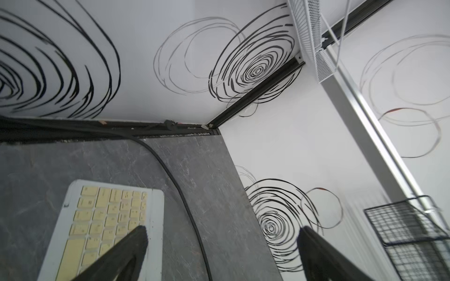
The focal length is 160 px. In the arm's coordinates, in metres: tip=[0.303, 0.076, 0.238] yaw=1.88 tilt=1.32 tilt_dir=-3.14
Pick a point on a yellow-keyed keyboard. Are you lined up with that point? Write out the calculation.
Yellow-keyed keyboard: pixel (105, 214)
Going straight down, the gripper lands at: (91, 261)
Offset right in the image ~ -0.008 m (as if seen from straight overhead; perspective puts the point's pixel right of the landing spot)
Offset up in the image ~ 0.057 m
Image right, in the arm's axes = (cos(yaw), sin(yaw)) = (cos(1.88), sin(1.88)) = (-0.304, 0.953)
Image up, in the arm's axes = (-sin(yaw), cos(yaw)) = (-0.953, -0.304)
Move = offset right * image right + offset up * image up = -0.008 * (-0.304, 0.953) + 0.057 * (-0.953, -0.304) = (-0.052, -0.025) m
Goal = tip + move = (0.303, 0.076) + (-0.052, -0.025) = (0.251, 0.051) m
Length of the move = sqrt((-0.052)**2 + (-0.025)**2) = 0.058 m
Lined up (within 0.02 m)? 0.058 >= 0.02, so no
